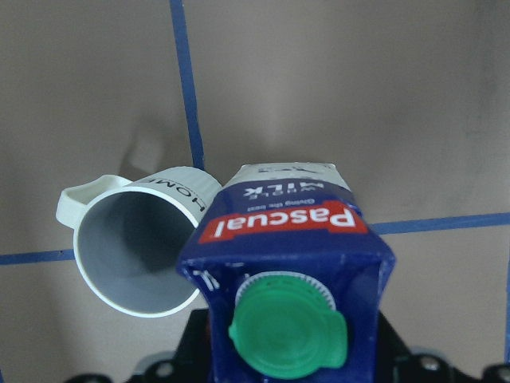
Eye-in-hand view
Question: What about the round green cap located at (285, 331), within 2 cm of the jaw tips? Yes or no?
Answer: No

